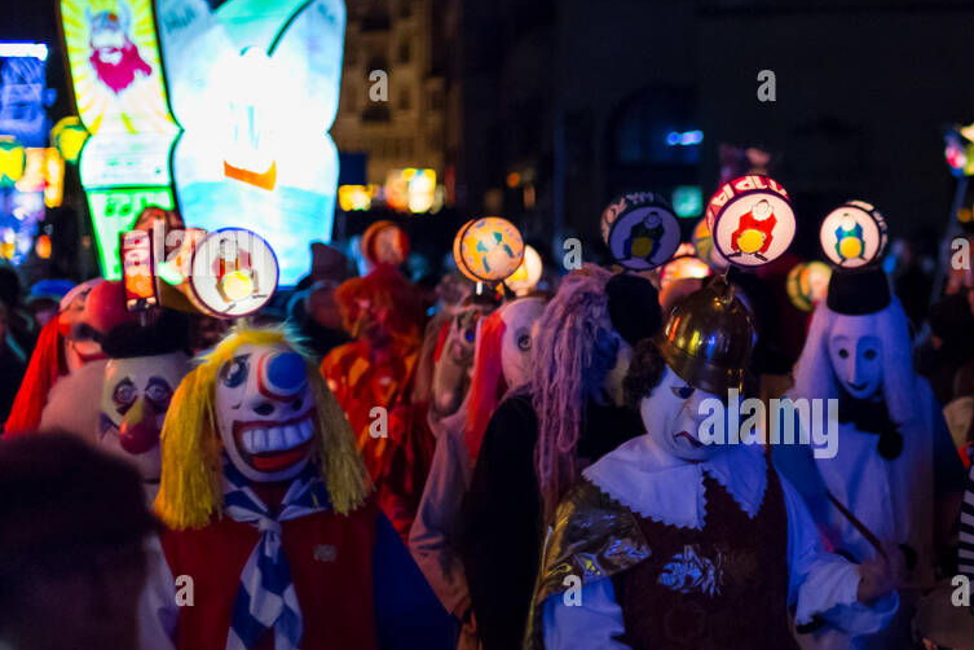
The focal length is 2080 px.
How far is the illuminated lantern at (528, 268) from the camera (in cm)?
1003.1
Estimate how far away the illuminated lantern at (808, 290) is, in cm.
1112.5
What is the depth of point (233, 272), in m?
6.24
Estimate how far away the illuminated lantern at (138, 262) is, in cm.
1002.3
